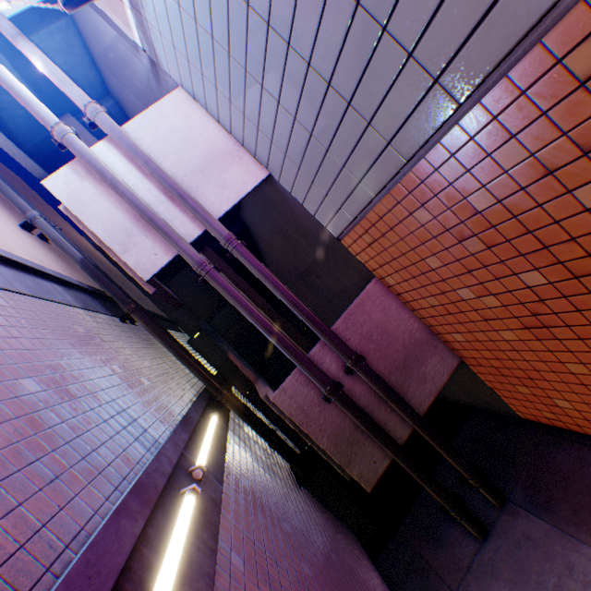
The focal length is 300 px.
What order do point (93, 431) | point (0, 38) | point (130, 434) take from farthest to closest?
point (0, 38) > point (130, 434) > point (93, 431)

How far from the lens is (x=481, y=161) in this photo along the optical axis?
2.46 m

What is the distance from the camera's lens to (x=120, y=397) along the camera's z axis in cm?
292

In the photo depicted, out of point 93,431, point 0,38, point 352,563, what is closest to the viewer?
point 93,431

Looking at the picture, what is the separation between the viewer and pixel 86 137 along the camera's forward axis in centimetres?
720

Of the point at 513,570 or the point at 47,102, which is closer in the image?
the point at 513,570

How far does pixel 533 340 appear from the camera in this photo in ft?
11.7

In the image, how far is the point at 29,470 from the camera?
4.81ft

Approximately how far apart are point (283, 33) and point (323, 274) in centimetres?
438

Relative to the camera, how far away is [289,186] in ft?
16.0

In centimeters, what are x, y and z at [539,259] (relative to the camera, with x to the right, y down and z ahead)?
(227, -34, 274)

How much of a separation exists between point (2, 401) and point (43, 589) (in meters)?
1.07

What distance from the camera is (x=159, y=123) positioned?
15.7ft

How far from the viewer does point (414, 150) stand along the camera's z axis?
2818 mm

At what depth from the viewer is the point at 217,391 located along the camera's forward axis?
578 centimetres

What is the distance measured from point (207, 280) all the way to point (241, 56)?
9.07 feet

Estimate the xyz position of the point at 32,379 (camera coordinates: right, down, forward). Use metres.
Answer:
(-1.85, 0.59, 2.08)

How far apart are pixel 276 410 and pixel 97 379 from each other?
2921mm

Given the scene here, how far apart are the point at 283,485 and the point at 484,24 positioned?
19.6 feet

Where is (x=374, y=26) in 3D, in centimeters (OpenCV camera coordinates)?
(61, -208, 228)

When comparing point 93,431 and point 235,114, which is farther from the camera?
point 235,114

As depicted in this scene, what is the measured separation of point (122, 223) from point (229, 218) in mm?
2999

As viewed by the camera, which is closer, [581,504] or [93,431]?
[93,431]
